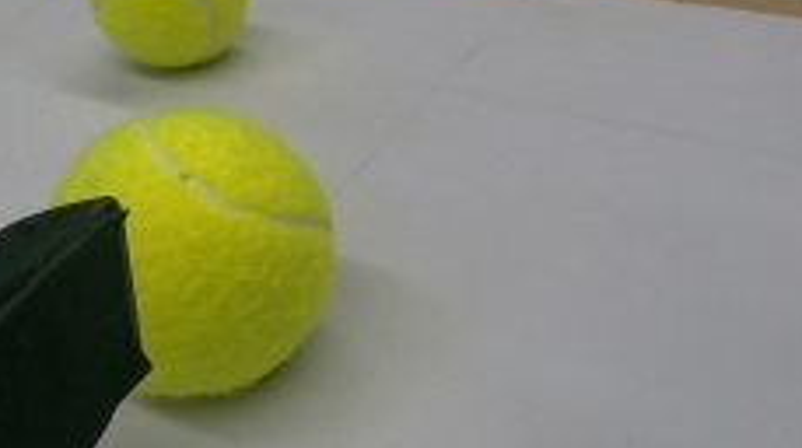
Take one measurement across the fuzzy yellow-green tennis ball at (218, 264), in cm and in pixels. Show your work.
Physical size ≈ 6.2 cm
Opposite edges: (152, 114), (267, 373)
Size in pixels = √((267 - 152)² + (373 - 114)²) = 283 px
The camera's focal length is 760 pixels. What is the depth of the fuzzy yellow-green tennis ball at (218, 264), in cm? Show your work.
Depth = focal length × physical size / size in pixels = 760 × 6.2 / 283 = 16.7 cm
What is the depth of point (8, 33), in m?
0.373
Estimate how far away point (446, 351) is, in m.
0.201
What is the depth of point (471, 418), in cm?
18.3
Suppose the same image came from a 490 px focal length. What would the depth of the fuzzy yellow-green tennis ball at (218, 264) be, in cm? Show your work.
Depth = focal length × physical size / size in pixels = 490 × 6.2 / 283 = 10.7 cm
